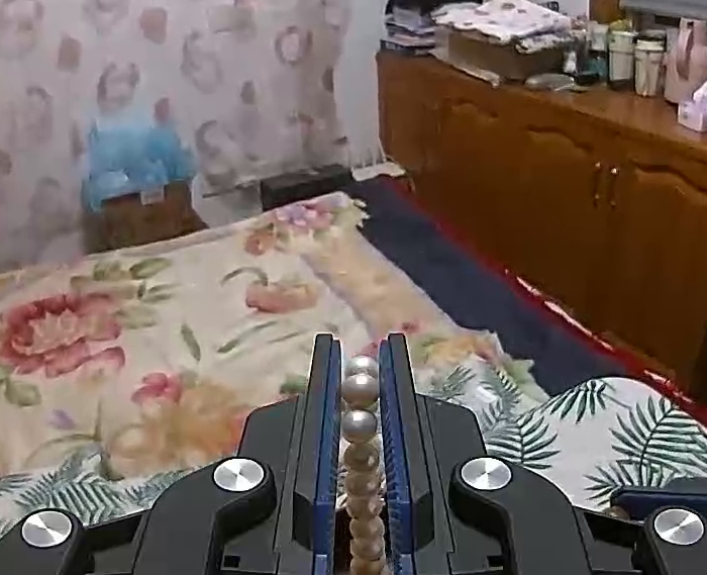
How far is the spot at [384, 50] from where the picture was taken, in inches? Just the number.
88.7
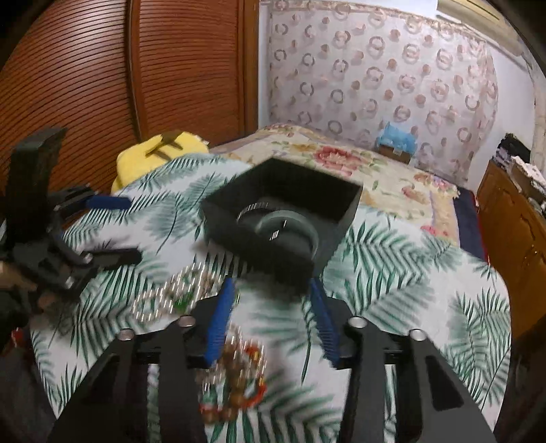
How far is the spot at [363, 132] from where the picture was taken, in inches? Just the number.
67.4
